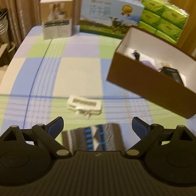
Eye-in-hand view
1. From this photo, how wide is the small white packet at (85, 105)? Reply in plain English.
I'd put it at 4.2 centimeters.
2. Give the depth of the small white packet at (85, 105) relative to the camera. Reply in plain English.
I'd say 29.9 centimeters.
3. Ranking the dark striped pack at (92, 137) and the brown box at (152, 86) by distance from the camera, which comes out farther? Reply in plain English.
The brown box.
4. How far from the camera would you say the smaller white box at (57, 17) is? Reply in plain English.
40.7 centimeters or so.
